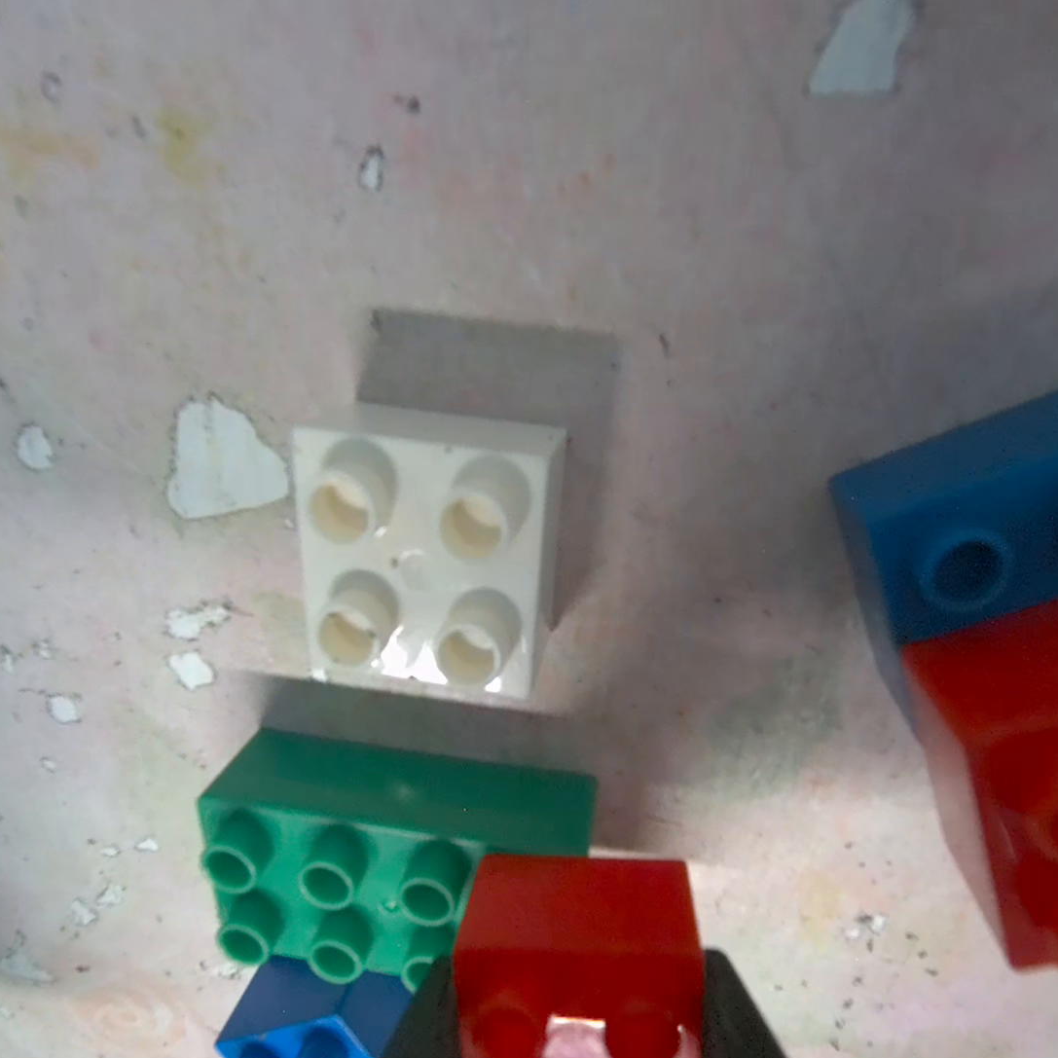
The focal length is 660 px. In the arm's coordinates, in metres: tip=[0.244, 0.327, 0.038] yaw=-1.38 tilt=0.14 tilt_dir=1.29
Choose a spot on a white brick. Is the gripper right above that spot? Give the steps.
White brick: pixel (428, 551)
Spot straight below the gripper: (562, 973)
Gap right in the image ≈ -0.019 m
Gap up in the image ≈ 0.056 m
Image right, in the arm's axes = (cos(yaw), sin(yaw)) = (cos(-1.38), sin(-1.38)) = (0.190, -0.982)
Image up, in the arm's axes = (-sin(yaw), cos(yaw)) = (0.982, 0.190)
Move = gap right · image right + gap up · image up = -0.019 · (0.190, -0.982) + 0.056 · (0.982, 0.190) = (0.051, 0.029) m
Goal = tip + move = (0.244, 0.327) + (0.051, 0.029) = (0.295, 0.356) m
Distance to move = √(0.051² + 0.029²) = 0.059 m
Lined up (within 0.02 m)? 0.059 ≥ 0.02, so no
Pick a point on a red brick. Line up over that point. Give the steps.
Red brick: pixel (577, 936)
Spot straight below the gripper: (562, 973)
Gap right in the image ≈ 0.002 m
Gap up in the image ≈ 0.012 m
Image right, in the arm's axes = (cos(yaw), sin(yaw)) = (cos(-1.38), sin(-1.38)) = (0.190, -0.982)
Image up, in the arm's axes = (-sin(yaw), cos(yaw)) = (0.982, 0.190)
Move = gap right · image right + gap up · image up = 0.002 · (0.190, -0.982) + 0.012 · (0.982, 0.190) = (0.012, 0.000) m
Goal = tip + move = (0.244, 0.327) + (0.012, 0.000) = (0.256, 0.327) m
Distance to move = √(0.012² + 0.000²) = 0.012 m
Lined up to begin with (within 0.02 m)? 0.012 < 0.02, so yes
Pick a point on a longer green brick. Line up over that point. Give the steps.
Longer green brick: pixel (367, 870)
Spot straight below the gripper: (562, 973)
Gap right in the image ≈ -0.034 m
Gap up in the image ≈ 0.002 m
Image right, in the arm's axes = (cos(yaw), sin(yaw)) = (cos(-1.38), sin(-1.38)) = (0.190, -0.982)
Image up, in the arm's axes = (-sin(yaw), cos(yaw)) = (0.982, 0.190)
Move = gap right · image right + gap up · image up = -0.034 · (0.190, -0.982) + 0.002 · (0.982, 0.190) = (-0.004, 0.034) m
Goal = tip + move = (0.244, 0.327) + (-0.004, 0.034) = (0.240, 0.361) m
Distance to move = √((-0.004)² + 0.034²) = 0.034 m
Lined up to begin with (within 0.02 m)? 0.034 ≥ 0.02, so no
